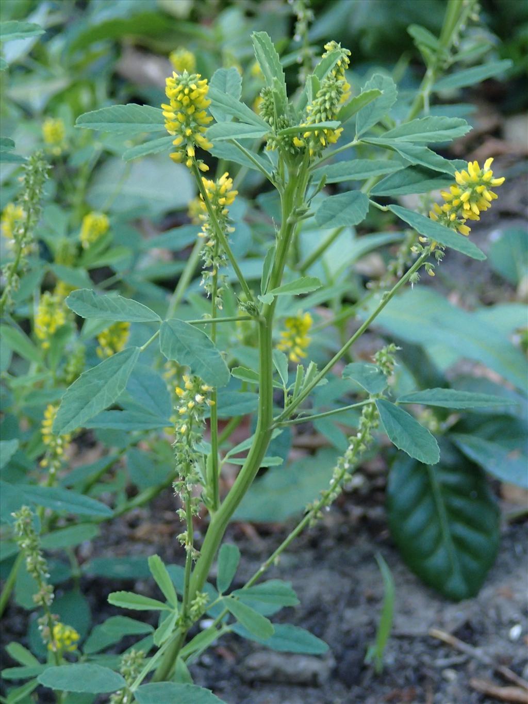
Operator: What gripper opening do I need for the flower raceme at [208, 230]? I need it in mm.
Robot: 13
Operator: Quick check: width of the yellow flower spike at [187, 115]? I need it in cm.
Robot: 1.8
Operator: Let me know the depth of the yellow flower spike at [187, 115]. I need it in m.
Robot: 0.456
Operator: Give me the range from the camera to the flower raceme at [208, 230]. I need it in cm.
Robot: 49.2
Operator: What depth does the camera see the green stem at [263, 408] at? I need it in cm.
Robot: 50.2
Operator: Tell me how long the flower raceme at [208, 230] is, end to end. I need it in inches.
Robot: 2.1
